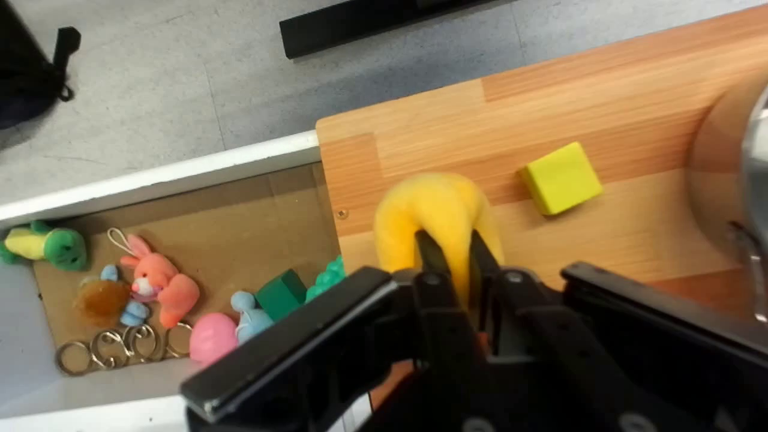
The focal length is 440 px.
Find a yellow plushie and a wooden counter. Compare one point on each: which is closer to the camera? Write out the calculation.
Yellow plushie: pixel (414, 212), depth ≈ 17.2 cm
Wooden counter: pixel (600, 109), depth ≈ 25.1 cm
Compare the depths: 17.2 < 25.1
Answer: yellow plushie
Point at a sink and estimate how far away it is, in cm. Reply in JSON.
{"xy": [229, 212], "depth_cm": 38.8}
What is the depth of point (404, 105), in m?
0.27
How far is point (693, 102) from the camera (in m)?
0.24
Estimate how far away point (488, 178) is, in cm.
26.3
